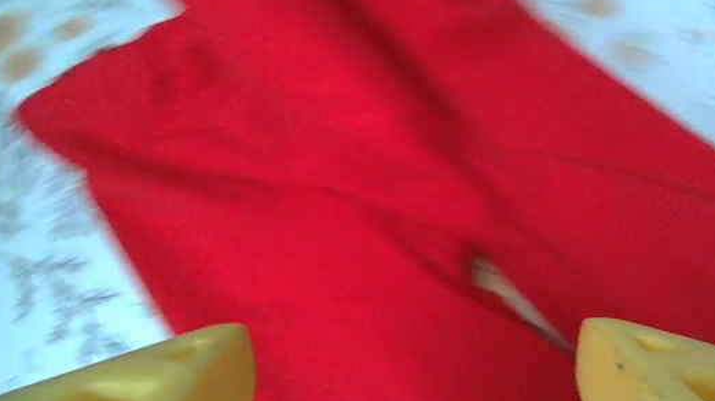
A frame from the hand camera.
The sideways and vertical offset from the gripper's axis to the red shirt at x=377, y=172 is 0.015 m to the left and 0.048 m down.
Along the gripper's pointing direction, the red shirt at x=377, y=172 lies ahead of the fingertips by 0.155 m.
